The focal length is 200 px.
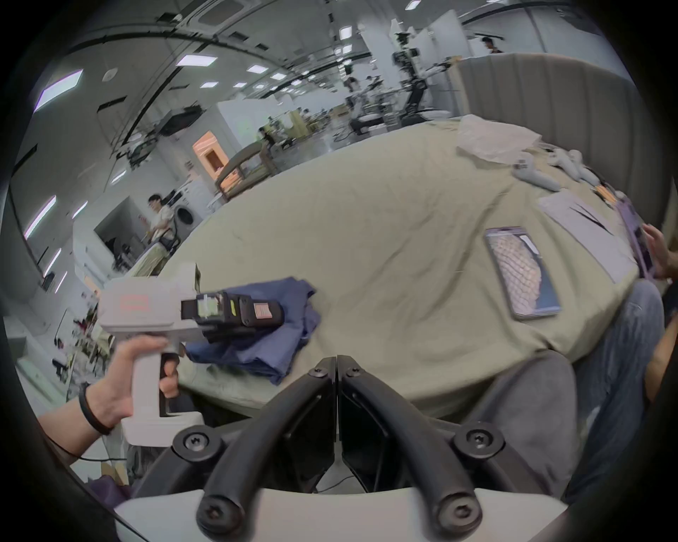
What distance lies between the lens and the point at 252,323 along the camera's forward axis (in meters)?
0.21

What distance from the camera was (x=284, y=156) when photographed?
5.51 metres

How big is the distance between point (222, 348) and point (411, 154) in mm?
691

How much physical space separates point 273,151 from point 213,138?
2506 millimetres

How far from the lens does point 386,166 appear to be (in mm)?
543

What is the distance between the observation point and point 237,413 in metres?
0.25

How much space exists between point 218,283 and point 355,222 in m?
0.37

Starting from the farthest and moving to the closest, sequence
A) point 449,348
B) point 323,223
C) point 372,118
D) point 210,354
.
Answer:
point 372,118, point 323,223, point 210,354, point 449,348

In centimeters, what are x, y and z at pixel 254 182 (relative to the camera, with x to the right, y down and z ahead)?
(-78.0, -81.7, 163.2)

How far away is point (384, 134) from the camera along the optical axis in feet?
2.89

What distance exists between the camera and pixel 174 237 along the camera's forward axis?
2244 mm

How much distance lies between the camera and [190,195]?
7.607 ft

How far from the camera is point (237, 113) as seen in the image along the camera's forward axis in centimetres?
519.4

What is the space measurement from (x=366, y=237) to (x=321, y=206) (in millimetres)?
209

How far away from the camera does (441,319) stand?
0.662 feet

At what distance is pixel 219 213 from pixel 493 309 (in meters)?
1.34

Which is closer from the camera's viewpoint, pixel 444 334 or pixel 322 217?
pixel 444 334

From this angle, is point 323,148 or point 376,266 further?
point 323,148

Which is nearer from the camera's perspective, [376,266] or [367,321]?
[367,321]

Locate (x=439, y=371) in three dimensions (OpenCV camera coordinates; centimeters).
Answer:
(9.8, 9.8, 16.7)

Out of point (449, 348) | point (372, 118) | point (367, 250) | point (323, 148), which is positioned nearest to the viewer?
point (449, 348)

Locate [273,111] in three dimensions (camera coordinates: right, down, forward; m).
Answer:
(-2.434, -5.885, 5.571)

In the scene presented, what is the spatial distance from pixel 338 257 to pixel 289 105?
807.9 centimetres
